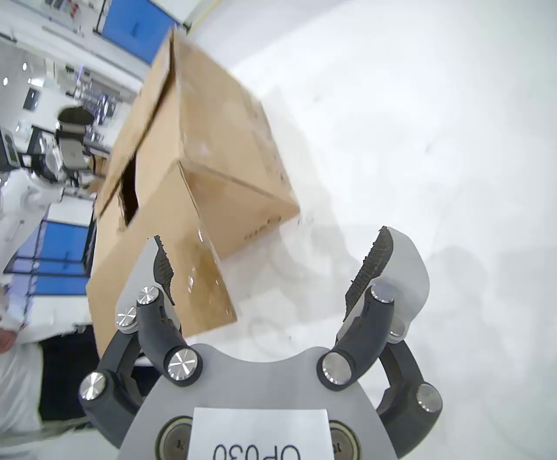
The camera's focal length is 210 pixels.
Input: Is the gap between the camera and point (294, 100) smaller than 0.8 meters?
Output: Yes
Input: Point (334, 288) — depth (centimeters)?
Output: 22.1
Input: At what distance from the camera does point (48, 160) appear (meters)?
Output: 0.376
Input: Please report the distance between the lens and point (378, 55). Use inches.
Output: 8.9
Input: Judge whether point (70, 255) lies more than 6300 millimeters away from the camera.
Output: No
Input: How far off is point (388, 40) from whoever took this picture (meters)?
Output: 0.220
